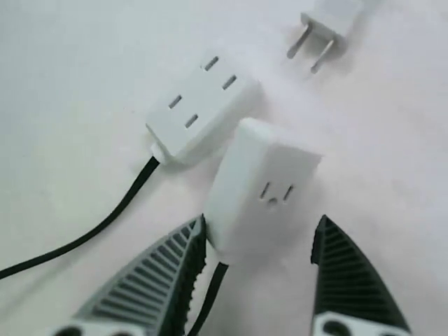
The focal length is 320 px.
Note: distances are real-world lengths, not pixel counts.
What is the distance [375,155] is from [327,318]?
0.073 metres

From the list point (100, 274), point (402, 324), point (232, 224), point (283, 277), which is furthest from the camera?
point (100, 274)

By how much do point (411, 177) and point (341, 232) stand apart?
0.038 m

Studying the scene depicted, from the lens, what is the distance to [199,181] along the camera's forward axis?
0.493 feet

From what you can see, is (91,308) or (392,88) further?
(392,88)

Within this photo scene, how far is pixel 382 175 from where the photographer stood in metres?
0.127

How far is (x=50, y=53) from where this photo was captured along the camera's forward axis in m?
0.181

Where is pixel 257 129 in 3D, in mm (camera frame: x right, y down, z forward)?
(14, -12, 106)

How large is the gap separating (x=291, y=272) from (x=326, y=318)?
57mm

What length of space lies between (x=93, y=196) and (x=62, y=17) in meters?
0.104

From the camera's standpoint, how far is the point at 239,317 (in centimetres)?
14.1

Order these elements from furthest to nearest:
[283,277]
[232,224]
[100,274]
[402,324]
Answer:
[100,274] > [283,277] > [232,224] > [402,324]

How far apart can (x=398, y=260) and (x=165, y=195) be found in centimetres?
10.1

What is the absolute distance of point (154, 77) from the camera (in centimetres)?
16.1

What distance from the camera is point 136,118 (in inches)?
6.41

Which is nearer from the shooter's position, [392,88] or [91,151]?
[392,88]

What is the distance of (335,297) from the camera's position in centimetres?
9.0

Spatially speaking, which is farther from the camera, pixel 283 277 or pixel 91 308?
pixel 283 277

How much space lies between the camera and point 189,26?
0.157 meters

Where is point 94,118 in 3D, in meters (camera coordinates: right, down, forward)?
(-0.065, -0.024, 0.169)

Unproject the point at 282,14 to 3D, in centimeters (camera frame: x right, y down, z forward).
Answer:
(2.9, -6.7, 14.3)

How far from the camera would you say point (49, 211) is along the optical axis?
0.565 ft

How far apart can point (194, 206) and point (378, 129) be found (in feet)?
0.279
